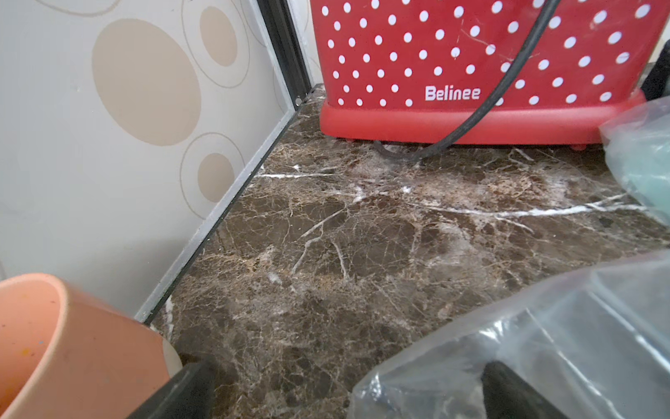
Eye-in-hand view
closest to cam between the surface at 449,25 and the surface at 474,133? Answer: surface at 449,25
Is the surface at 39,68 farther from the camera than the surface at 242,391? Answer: yes
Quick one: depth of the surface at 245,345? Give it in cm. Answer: 19.0
